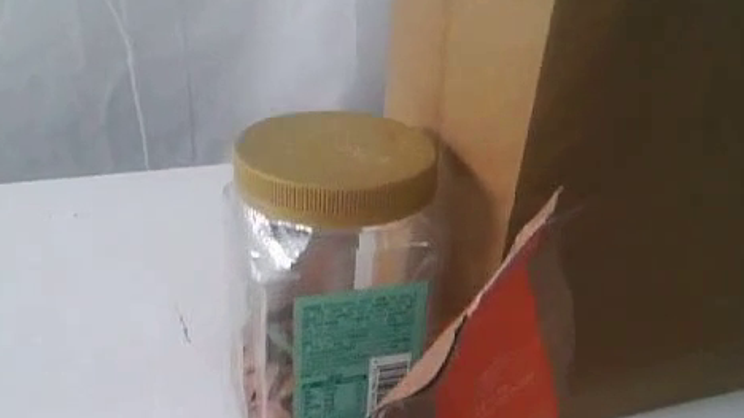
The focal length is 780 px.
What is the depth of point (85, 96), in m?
0.753
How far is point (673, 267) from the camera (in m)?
0.384
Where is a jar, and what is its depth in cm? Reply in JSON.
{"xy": [333, 234], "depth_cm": 33.0}
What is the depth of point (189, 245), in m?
0.608
